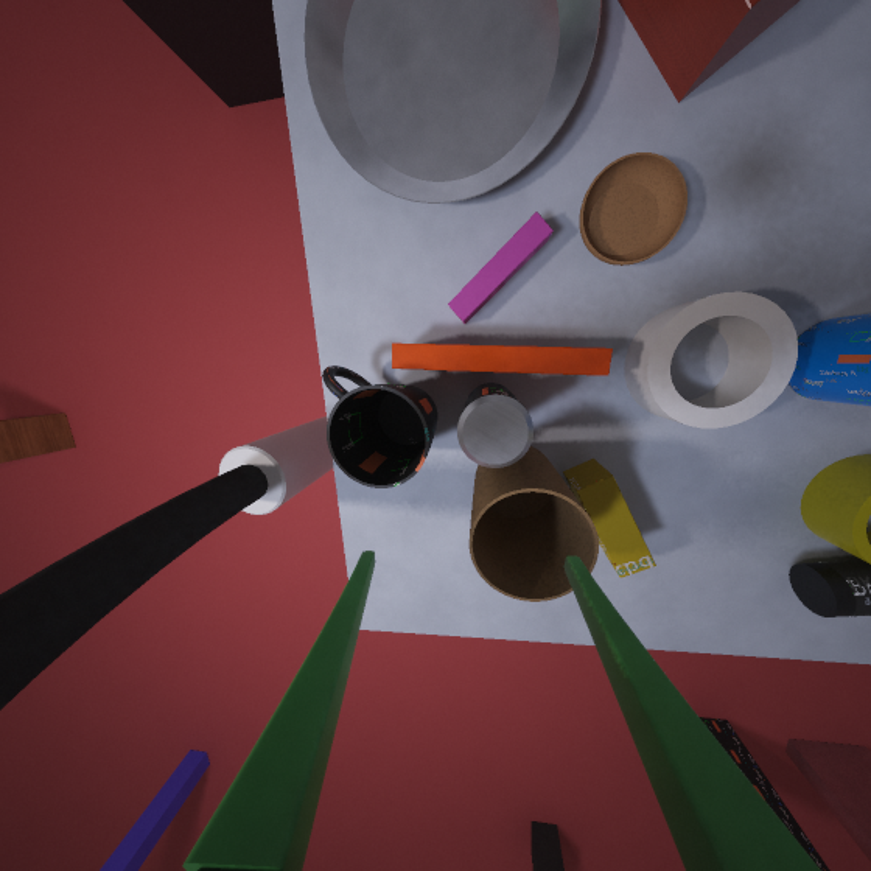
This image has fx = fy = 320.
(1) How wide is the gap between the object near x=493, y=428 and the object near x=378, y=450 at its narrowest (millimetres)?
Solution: 24
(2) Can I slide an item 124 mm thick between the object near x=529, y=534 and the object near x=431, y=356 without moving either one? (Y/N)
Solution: N
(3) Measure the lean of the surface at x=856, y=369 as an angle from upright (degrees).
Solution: 0
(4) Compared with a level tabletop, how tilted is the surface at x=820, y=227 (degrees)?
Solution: 0
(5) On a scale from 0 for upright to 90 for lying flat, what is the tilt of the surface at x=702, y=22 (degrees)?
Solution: 0
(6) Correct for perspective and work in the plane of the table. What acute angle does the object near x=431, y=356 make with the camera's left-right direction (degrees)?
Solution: 2
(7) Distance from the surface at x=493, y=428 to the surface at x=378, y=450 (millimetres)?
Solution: 152
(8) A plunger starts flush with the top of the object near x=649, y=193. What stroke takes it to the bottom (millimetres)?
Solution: 19
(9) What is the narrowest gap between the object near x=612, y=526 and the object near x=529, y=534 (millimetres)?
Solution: 8
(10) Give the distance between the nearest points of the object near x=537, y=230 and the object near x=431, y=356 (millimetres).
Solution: 23
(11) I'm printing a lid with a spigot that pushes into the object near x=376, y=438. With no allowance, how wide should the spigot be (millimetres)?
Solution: 80
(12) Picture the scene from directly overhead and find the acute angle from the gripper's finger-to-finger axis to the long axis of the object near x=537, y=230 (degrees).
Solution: 45
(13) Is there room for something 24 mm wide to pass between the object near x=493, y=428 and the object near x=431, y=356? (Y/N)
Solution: N
